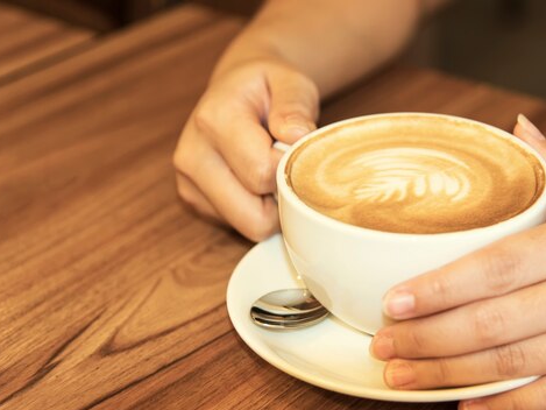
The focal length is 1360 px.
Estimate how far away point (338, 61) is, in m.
0.769
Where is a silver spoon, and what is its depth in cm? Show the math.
Position in the image: (288, 310)
Edges: (250, 311), (327, 310)
Span in the image = sqrt((327 - 250)**2 + (311 - 310)**2) = 77 px
True span ~ 3.3 cm
Distance = focal length * true span / span in the image = 1360 * 3.3 / 77 = 58.3 cm
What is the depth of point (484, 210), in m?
0.548
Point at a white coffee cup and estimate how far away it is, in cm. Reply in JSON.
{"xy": [380, 253], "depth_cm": 52.3}
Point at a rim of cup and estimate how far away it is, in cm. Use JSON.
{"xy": [378, 233], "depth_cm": 52.0}
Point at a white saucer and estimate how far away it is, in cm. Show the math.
Position in the image: (323, 340)
Edges: (227, 287), (502, 391)
Span in the image = sqrt((502 - 227)**2 + (391 - 287)**2) = 294 px
True span ~ 12.3 cm
Distance = focal length * true span / span in the image = 1360 * 12.3 / 294 = 56.9 cm
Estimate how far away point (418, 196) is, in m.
0.560
